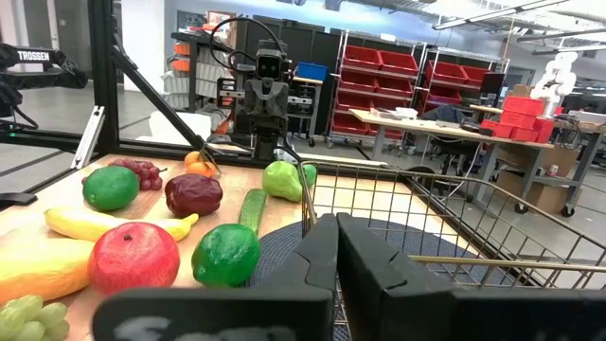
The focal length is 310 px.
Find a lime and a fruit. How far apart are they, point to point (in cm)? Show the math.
Lime: at (110, 190), depth ≈ 44.1 cm
Fruit: at (194, 192), depth ≈ 46.1 cm
Gap in the image plane ≈ 11.6 cm
Depth gap = 46.1 - 44.1 = 2.0 cm
Straight-line distance = √(gap in the image plane² + depth gap²) = √(11.6² + 2.0²) = 11.8 cm
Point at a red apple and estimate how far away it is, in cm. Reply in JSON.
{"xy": [133, 260], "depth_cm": 27.2}
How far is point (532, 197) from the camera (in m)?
3.093
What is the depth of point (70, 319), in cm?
27.6
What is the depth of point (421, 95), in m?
4.512
